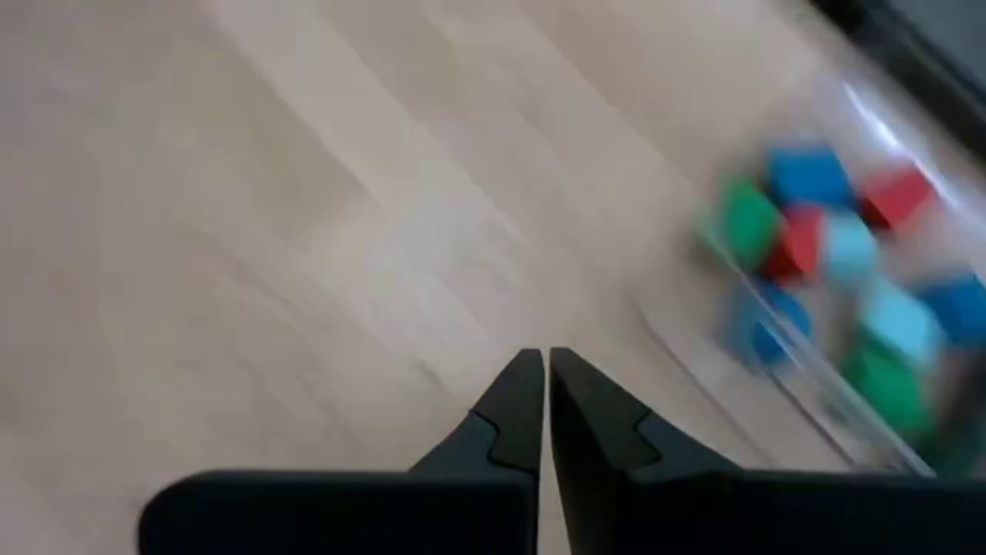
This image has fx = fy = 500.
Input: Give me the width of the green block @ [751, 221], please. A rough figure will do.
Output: 4 centimeters.
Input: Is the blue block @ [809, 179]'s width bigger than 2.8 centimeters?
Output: Yes.
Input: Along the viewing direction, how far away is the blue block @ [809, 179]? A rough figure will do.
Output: 26 centimeters.
